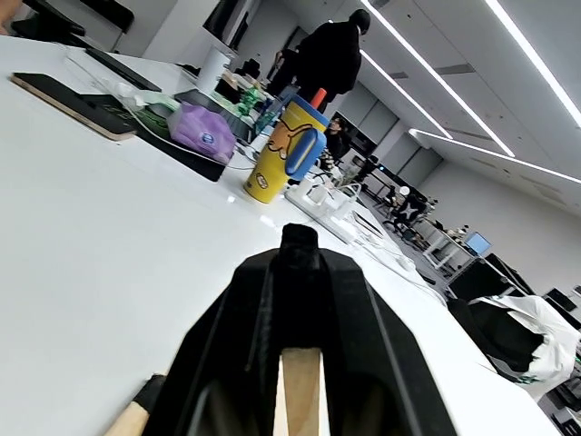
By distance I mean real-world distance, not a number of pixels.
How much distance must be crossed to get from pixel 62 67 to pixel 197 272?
0.495 metres

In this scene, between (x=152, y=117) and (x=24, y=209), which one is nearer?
(x=24, y=209)

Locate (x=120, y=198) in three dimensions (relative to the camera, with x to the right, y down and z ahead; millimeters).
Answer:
(-196, -43, 306)

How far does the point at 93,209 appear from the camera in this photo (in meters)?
0.266

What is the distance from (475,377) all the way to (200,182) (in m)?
0.634

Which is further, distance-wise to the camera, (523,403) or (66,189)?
(523,403)

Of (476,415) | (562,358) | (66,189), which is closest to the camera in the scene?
(66,189)

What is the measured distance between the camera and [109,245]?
24.6 centimetres

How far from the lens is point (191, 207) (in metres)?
0.384

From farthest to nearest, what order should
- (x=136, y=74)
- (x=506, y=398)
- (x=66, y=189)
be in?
(x=136, y=74)
(x=506, y=398)
(x=66, y=189)

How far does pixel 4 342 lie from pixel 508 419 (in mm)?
679

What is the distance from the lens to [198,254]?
311mm

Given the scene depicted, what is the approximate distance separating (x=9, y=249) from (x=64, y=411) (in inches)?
4.82

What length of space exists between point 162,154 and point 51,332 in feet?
1.181

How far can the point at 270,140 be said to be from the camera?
0.544 meters

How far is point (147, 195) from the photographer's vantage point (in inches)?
13.42

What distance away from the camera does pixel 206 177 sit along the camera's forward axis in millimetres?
497

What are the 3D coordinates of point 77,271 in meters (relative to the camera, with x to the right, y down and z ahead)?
(-0.165, 0.026, 0.208)

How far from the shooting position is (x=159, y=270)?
0.848 feet

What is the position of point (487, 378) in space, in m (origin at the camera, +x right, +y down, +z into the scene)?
(0.397, 0.294, 0.574)

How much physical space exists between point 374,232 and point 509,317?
1234 millimetres

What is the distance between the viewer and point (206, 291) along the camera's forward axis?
0.274m

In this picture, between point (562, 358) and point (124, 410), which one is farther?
point (562, 358)
